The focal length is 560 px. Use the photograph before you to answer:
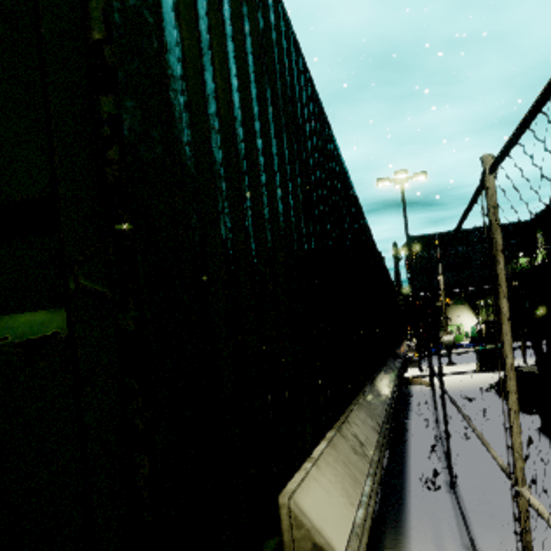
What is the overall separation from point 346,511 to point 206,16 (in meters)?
1.81

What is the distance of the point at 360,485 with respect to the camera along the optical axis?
255 cm

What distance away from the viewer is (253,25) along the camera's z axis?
2.57 m

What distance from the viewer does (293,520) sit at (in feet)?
5.73

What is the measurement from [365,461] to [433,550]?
3.04m

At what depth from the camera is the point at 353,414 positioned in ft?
12.2

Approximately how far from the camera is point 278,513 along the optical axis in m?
1.83

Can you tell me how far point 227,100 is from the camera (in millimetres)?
1967

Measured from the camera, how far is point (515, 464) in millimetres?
2583

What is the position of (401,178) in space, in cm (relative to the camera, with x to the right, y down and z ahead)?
(634, -456, 2817)

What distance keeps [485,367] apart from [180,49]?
26366 millimetres

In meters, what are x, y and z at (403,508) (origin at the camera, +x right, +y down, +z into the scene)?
(1.59, 2.89, 6.49)

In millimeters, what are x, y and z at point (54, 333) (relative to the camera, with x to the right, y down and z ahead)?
(-415, 119, 1070)

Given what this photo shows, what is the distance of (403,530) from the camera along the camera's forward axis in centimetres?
573

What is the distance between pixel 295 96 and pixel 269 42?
1.88ft

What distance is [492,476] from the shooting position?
8.06 m

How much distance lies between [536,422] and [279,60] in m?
11.5
